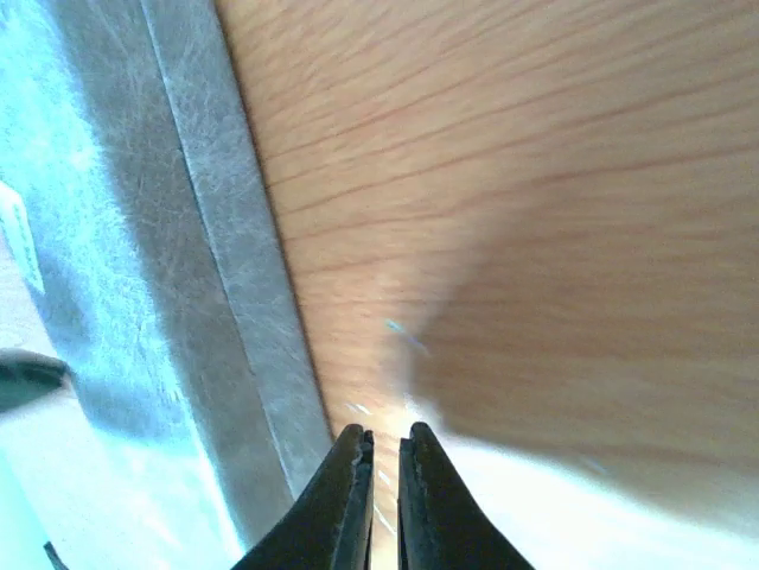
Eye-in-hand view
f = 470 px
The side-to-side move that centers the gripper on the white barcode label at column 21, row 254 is 8.6 cm to the left.
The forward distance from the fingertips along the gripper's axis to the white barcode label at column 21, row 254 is 2.8 cm.
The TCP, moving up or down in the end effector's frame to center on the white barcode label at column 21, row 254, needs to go 2.9 cm up.
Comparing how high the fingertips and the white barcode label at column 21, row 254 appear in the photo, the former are lower.
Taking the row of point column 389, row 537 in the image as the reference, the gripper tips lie above it.
